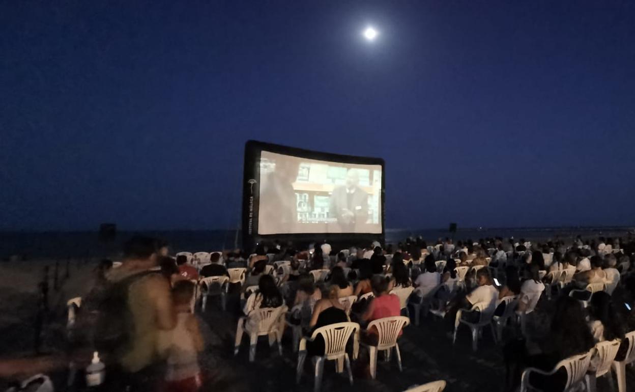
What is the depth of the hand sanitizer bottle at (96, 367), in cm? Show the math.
Edges: (95, 351), (95, 386)
Actual size ≈ 21.4 cm
Size in the image = 386 - 351 = 35 px
Focal length ≈ 400 px
Depth = focal length × actual size / size in the image = 400 × 21.4 / 35 = 244.6 cm
